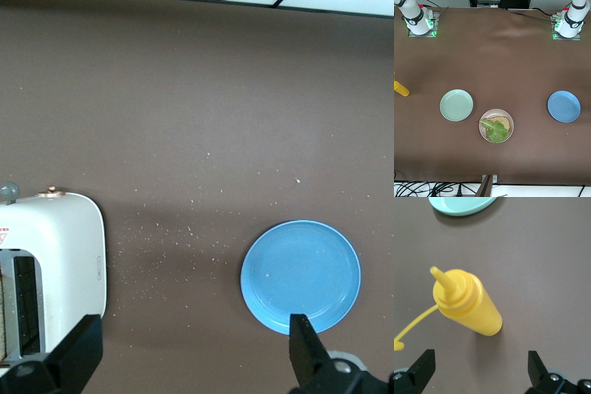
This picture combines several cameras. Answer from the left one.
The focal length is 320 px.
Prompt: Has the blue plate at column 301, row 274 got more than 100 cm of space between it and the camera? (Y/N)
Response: N.

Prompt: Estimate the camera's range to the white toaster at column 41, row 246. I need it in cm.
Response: 38.4 cm or so.

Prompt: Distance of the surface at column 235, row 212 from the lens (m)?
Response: About 0.531 m.

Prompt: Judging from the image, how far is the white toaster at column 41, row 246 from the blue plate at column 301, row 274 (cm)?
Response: About 39.5 cm apart.

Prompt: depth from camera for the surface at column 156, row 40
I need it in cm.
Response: 51.0 cm from the camera.

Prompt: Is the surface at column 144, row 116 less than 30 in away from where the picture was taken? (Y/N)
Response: Y.

